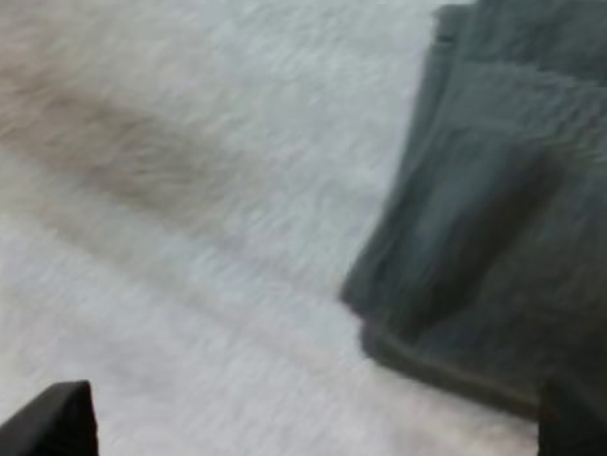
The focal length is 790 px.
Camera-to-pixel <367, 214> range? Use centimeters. About 33.0 cm.
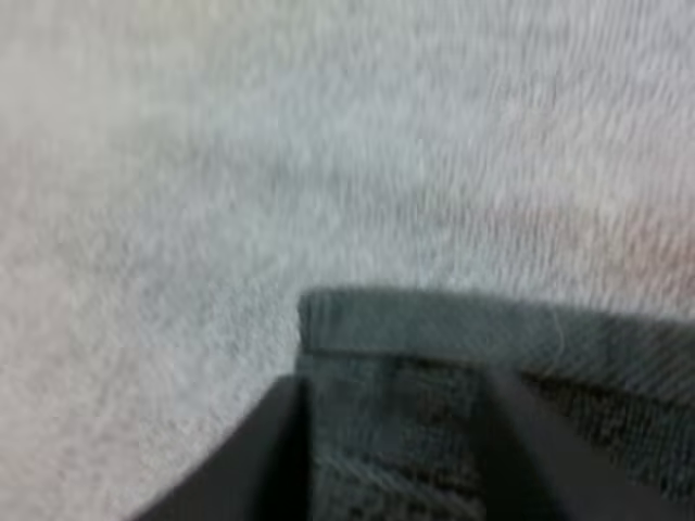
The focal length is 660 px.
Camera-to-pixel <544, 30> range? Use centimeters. About 19.9 cm.
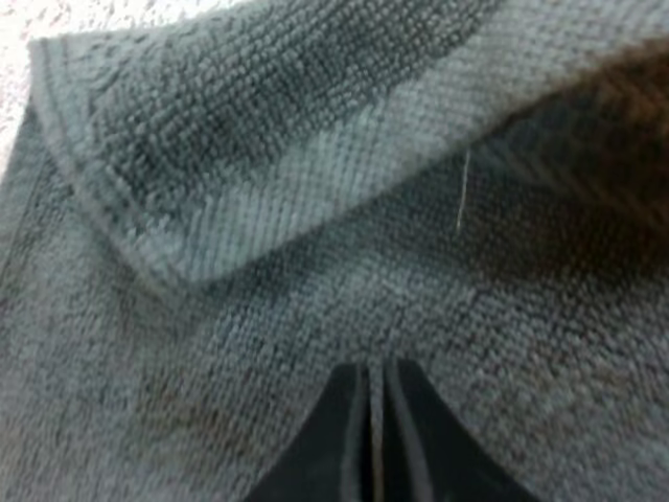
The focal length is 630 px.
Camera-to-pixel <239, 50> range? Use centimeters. About 11.2 cm.
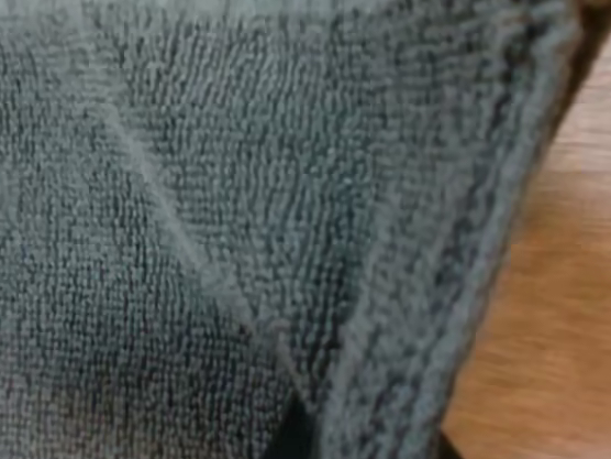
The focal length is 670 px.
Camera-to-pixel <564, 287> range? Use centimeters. About 16.1 cm.
